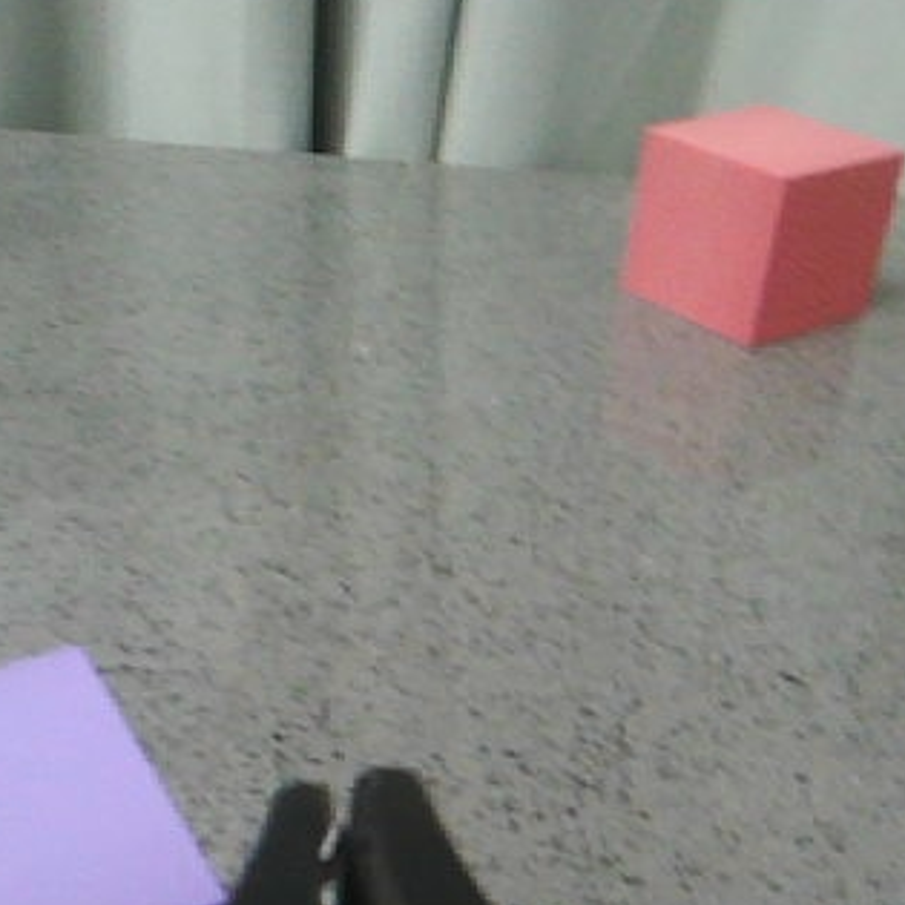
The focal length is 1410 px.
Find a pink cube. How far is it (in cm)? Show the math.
Position in the image: (759, 231)
Opposite edges: (636, 199), (880, 253)
Size in pixels = √((880 - 636)² + (253 - 199)²) = 250 px
True size ≈ 8.4 cm
Depth = focal length · true size / size in pixels = 1410 · 8.4 / 250 = 47.4 cm
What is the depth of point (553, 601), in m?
0.34
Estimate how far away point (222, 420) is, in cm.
41.6
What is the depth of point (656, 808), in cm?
28.2
